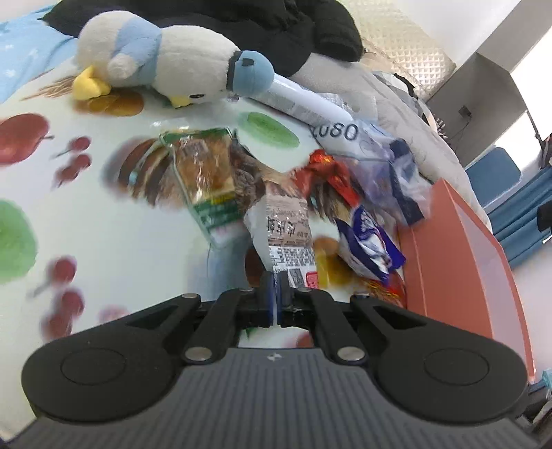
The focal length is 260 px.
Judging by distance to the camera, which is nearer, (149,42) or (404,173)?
(149,42)

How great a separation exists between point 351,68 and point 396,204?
42.4 cm

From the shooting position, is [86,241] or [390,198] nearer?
[86,241]

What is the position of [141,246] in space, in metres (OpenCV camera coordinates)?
(-0.108, 0.025, 0.189)

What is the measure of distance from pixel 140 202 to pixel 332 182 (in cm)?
24.4

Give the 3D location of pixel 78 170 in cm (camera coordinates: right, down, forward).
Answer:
(-18.4, -4.3, 18.7)

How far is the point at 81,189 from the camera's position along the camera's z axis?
0.181 m

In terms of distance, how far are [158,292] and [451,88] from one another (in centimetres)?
222.2

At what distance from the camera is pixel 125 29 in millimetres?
191

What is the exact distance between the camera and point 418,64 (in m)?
1.412

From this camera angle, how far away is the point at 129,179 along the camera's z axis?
0.216 metres

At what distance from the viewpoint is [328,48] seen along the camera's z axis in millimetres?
524

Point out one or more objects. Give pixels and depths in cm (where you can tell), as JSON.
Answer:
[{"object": "white-and-brown shrimp snack packet", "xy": [286, 235]}, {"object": "plush bird", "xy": [166, 66], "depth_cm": 23.7}, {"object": "green-edged bread packet", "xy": [204, 180], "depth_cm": 25.9}]

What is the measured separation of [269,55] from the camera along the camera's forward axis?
0.448 metres

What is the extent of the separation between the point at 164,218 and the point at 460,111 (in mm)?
2287

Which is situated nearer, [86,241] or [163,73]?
[86,241]

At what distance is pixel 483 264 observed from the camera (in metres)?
0.465

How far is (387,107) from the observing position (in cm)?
60.7
